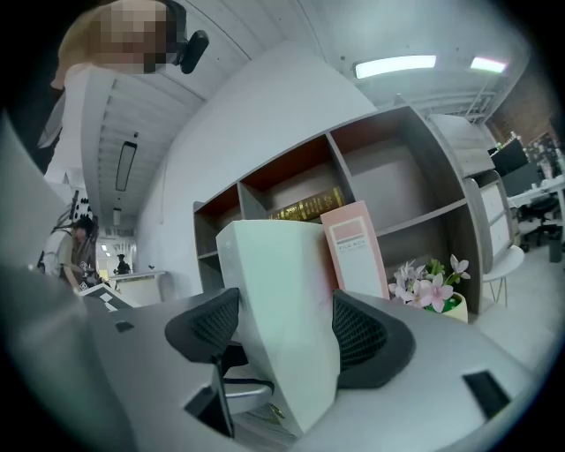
Q1. Give me the range from the camera to the pink box near (353,252). Use cm. Just the number.
A1. 14.7

Q2. Which object, pixel (377,184) or pixel (199,251), has more distance to the camera?
A2. pixel (199,251)

Q3. Roughly how far is pixel (318,165) from the pink box near (353,252) in the actual scene? Use cm. Just the number.
A3. 37.7

